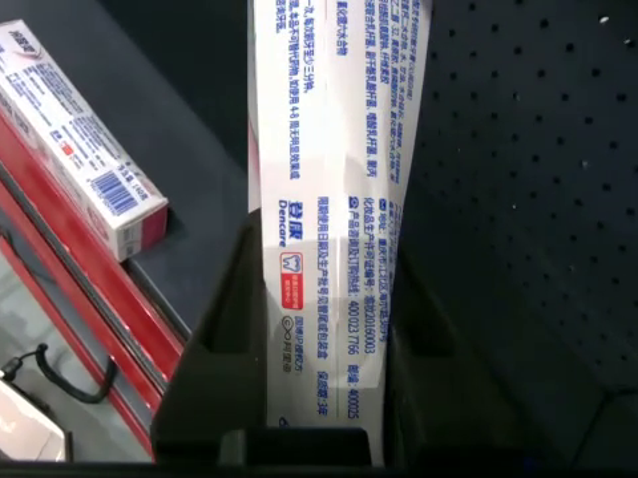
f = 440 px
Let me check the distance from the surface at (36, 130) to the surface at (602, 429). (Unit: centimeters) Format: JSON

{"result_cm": 56.1}

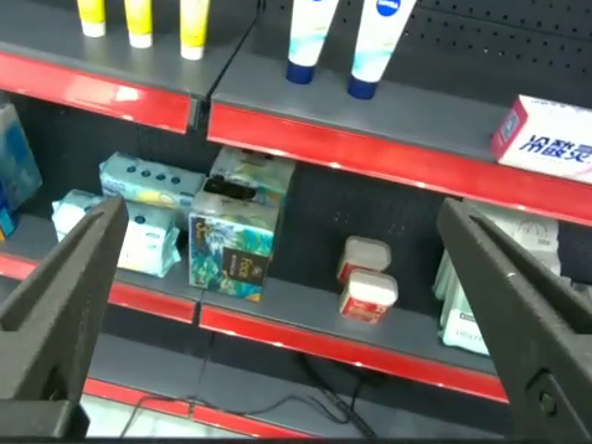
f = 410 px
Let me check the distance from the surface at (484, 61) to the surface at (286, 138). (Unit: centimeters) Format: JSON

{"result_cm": 39.0}

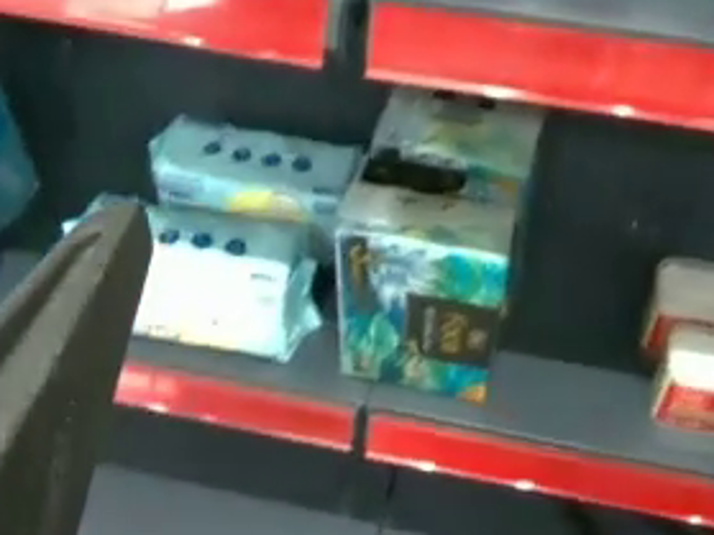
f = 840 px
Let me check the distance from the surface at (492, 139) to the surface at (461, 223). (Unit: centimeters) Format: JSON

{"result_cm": 11.9}

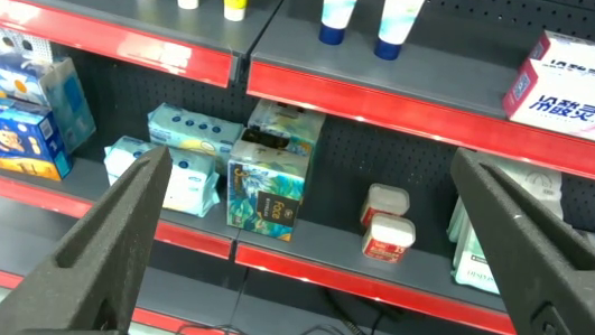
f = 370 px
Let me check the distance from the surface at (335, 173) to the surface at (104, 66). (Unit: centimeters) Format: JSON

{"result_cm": 59.7}

